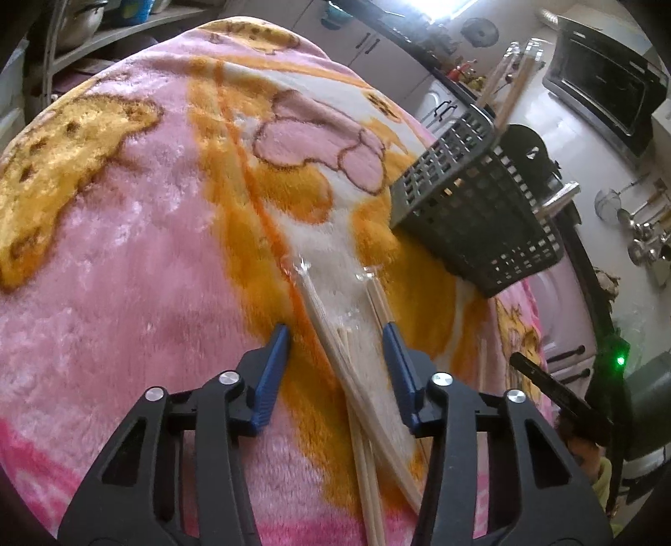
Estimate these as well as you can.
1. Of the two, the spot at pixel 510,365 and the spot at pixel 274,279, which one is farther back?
The spot at pixel 510,365.
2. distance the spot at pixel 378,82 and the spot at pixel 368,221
1.527 m.
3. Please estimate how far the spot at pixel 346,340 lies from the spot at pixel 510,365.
0.259 m.
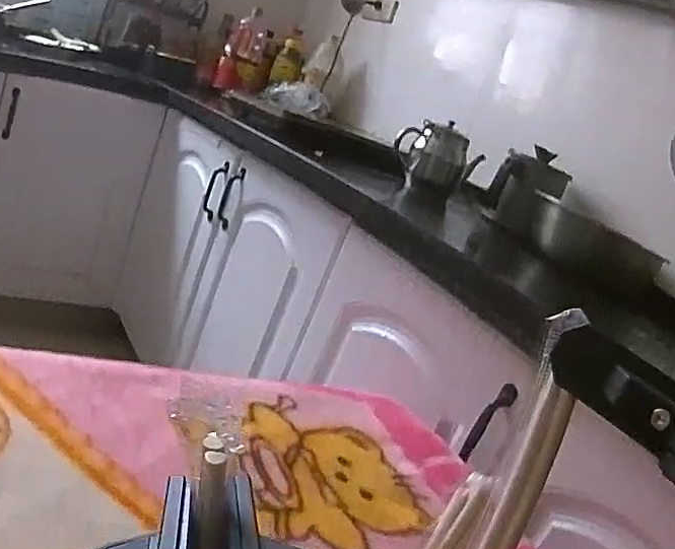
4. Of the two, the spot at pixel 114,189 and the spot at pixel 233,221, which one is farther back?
The spot at pixel 114,189.
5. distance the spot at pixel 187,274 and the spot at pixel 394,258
0.630 m.
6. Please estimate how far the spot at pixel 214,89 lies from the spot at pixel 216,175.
0.610 m.
